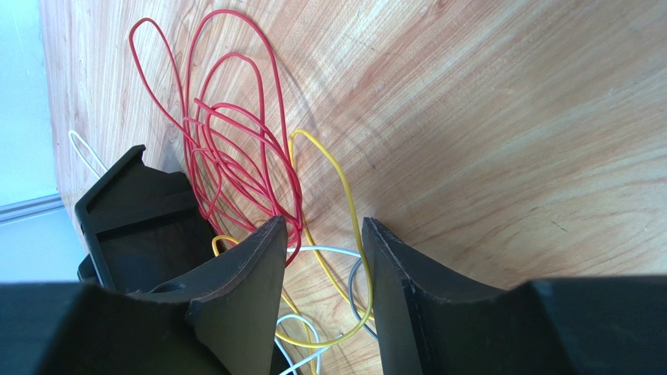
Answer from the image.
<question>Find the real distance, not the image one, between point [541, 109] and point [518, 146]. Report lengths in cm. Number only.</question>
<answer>1.2</answer>
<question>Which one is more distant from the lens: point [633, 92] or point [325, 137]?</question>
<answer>point [325, 137]</answer>
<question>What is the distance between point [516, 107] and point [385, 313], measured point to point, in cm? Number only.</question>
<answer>7.4</answer>
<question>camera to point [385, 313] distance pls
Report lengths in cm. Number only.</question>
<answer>10.5</answer>
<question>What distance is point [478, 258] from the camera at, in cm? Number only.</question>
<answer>12.1</answer>
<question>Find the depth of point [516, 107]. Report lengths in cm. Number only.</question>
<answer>10.0</answer>
